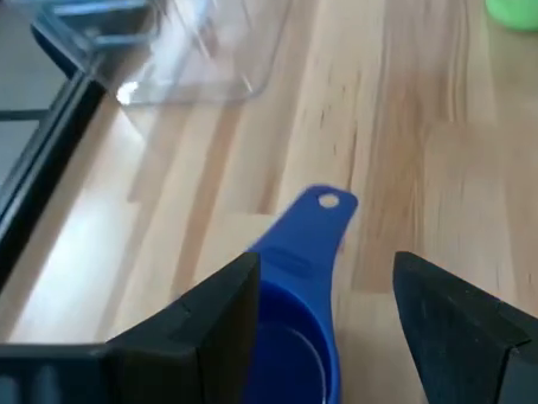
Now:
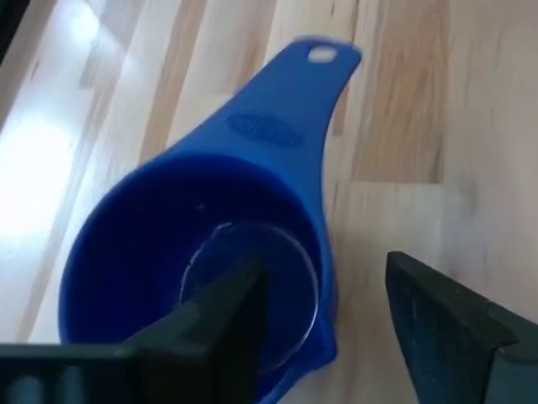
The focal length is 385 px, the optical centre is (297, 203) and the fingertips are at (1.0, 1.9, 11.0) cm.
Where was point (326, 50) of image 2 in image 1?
[331, 197]
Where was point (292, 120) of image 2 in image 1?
[307, 254]
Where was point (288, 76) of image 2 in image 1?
[303, 219]
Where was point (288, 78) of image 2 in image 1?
[303, 221]
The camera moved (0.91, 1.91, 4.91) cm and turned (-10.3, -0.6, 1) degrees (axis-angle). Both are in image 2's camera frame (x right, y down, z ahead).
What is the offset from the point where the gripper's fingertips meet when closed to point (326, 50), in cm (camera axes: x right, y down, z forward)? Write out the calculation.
Match in image 1: (331, 197)
Lens distortion: small
With the camera's turn undone = (331, 197) rotated by (10.3, 0.6, -1) degrees = (335, 126)
Disparity in y = 126 - 50 = 76 px
Pixels from centre = 126 - 203 = -77 px
Depth = (focal length * move down - pixels from centre * move ahead) / disparity = (385 * 1.91 - (-77) * 4.91) / 76 = (735.35 - (-378.07)) / 76 = 1113.42 / 76 = 14.7 cm
Right of the camera = (x - centre x) * depth / focal length = (326 - 297) * 14.7 / 385 = 1.1 cm
Down from the camera = (y - centre y) * depth / focal length = (50 - 203) * 14.7 / 385 = -5.8 cm
From the fingertips = (right, down, depth) - fingertips = (1.1, -5.8, 14.7) - (1.0, 1.9, 11.0) = (0.1, -7.7, 3.7) cm
Between the fingers? no
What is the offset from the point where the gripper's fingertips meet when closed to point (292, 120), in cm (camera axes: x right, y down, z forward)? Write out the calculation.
Match in image 1: (307, 254)
Lens distortion: small
With the camera's turn undone = (307, 254) rotated by (10.3, 0.6, -1) degrees = (311, 184)
Disparity in y = 184 - 120 = 64 px
Pixels from centre = 184 - 203 = -19 px
Depth = (focal length * move down - pixels from centre * move ahead) / disparity = (385 * 1.91 - (-19) * 4.91) / 64 = (735.35 - (-93.29)) / 64 = 828.64 / 64 = 12.9 cm
Right of the camera = (x - centre x) * depth / focal length = (292 - 297) * 12.9 / 385 = -0.2 cm
Down from the camera = (y - centre y) * depth / focal length = (120 - 203) * 12.9 / 385 = -2.8 cm
From the fingertips = (right, down, depth) - fingertips = (-0.2, -2.8, 12.9) - (1.0, 1.9, 11.0) = (-1.2, -4.7, 1.9) cm
Between the fingers? no
